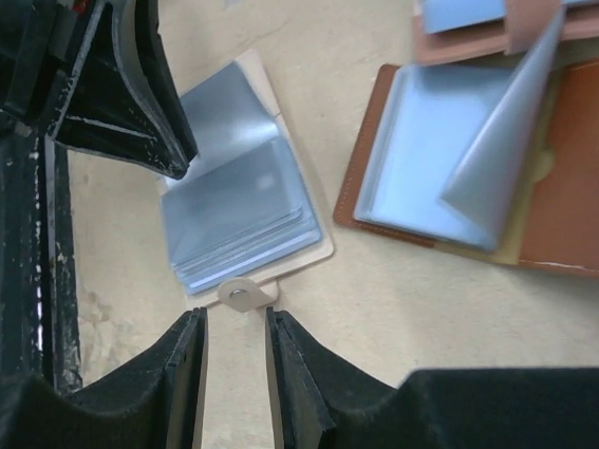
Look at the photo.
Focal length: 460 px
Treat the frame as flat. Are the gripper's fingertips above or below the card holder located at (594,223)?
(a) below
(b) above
(a) below
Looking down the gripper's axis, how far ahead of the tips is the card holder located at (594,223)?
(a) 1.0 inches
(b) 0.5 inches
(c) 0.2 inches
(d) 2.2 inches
(d) 2.2 inches
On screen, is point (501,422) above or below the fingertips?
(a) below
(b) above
(a) below
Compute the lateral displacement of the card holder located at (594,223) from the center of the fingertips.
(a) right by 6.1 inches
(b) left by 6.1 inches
(a) right by 6.1 inches
